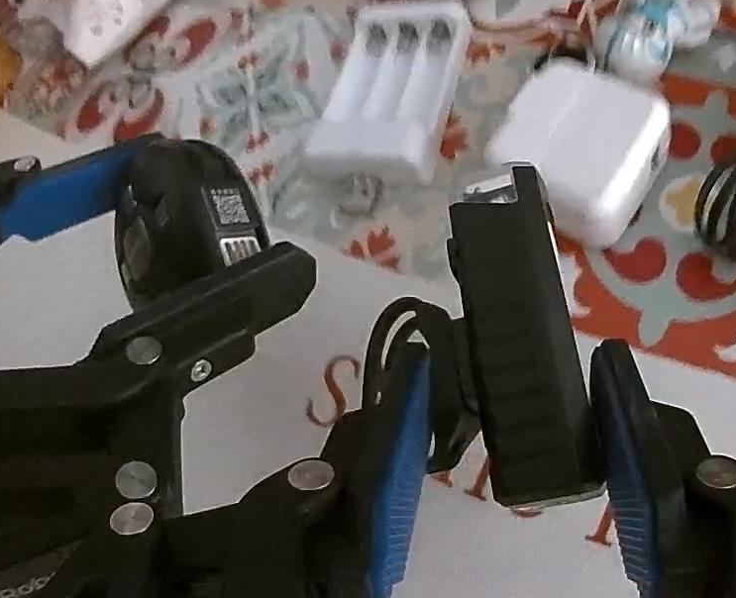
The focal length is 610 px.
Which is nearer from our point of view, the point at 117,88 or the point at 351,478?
the point at 351,478

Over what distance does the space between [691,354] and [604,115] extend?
0.073m

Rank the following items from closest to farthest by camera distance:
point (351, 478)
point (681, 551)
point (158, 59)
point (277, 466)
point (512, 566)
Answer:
1. point (681, 551)
2. point (351, 478)
3. point (512, 566)
4. point (277, 466)
5. point (158, 59)

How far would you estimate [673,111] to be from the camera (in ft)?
0.587

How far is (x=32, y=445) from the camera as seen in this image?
9.9 centimetres

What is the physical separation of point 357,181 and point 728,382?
0.465 feet

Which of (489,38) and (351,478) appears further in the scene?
(489,38)

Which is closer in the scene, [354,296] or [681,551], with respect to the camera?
[681,551]

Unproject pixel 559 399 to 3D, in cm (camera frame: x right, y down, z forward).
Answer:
(3.3, 1.8, 10.3)

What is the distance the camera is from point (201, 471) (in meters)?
0.206

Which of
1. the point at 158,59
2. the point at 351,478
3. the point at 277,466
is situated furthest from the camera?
the point at 158,59

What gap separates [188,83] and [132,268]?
16.9cm

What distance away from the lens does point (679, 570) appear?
0.211 ft

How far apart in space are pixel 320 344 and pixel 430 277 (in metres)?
0.043

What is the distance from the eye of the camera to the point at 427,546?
167 mm

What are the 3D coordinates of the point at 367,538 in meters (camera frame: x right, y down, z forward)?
(-0.001, 0.032, 0.079)

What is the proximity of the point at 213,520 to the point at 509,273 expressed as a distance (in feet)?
0.228

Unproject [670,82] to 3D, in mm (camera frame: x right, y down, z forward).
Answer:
(103, -74, 182)

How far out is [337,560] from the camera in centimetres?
7.6

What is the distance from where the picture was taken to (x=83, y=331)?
25.4cm

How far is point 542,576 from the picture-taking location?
5.95 inches

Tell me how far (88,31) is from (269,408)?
8.73 inches

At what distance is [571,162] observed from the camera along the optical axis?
0.516 feet
